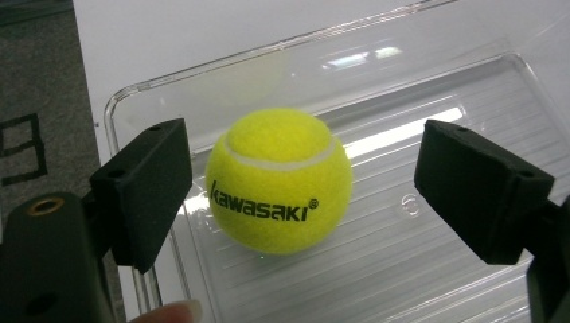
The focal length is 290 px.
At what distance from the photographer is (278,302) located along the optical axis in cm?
15.8

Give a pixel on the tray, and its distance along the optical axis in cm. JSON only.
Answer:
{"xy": [430, 81], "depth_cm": 20.0}

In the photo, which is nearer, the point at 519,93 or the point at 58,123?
the point at 519,93

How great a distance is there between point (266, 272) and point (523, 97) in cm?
20.9

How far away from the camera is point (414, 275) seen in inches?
6.47

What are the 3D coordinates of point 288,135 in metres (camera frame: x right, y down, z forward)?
(0.002, -0.010, 0.118)

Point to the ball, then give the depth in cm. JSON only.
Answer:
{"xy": [278, 181], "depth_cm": 11.2}

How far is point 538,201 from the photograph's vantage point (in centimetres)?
6.8

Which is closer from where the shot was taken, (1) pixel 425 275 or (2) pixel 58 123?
(1) pixel 425 275

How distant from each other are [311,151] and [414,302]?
11.2cm

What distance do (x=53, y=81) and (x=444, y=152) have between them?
1224 mm

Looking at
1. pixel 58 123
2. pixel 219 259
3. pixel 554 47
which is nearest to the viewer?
pixel 219 259

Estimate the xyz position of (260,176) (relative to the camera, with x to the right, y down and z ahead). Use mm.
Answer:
(-9, 6, 113)

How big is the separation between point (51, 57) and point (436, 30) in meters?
1.218

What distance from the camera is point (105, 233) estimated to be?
0.232 feet

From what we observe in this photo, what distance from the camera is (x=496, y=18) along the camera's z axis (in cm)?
21.7

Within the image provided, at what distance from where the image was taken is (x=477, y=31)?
0.701 ft

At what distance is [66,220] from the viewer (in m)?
0.062

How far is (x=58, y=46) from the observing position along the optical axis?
3.278 feet
